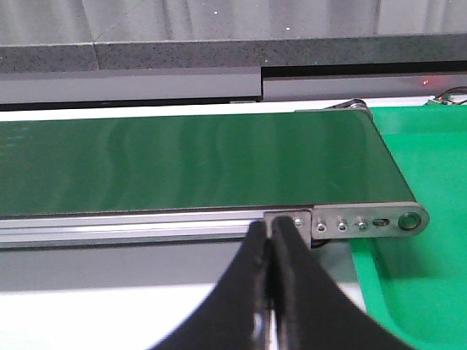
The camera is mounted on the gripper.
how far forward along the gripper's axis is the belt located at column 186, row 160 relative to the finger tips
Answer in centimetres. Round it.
22 cm

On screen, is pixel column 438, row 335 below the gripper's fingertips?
yes

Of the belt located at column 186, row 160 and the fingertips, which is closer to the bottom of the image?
the fingertips

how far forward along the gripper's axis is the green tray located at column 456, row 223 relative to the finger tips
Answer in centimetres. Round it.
22 cm

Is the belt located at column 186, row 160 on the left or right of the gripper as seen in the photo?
left

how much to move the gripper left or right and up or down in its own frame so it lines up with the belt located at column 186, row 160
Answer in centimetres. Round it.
left: 7 cm and down: 7 cm

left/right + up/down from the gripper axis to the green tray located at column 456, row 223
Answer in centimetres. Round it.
right: 16 cm and down: 13 cm

